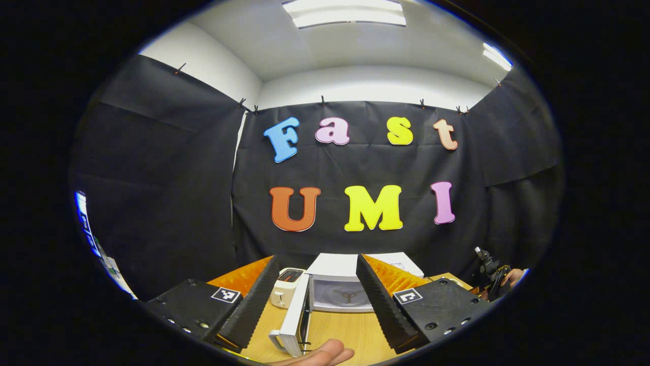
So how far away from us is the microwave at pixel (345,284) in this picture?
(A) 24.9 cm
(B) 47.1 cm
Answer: B
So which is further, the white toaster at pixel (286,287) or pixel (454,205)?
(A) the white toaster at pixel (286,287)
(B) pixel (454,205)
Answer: B
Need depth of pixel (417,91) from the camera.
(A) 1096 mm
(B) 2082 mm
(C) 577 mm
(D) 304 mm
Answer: A
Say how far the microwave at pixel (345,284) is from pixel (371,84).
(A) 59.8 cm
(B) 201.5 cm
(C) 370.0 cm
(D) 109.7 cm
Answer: B
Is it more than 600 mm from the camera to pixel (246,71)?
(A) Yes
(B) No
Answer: A
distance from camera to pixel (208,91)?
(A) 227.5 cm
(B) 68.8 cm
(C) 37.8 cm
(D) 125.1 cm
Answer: B
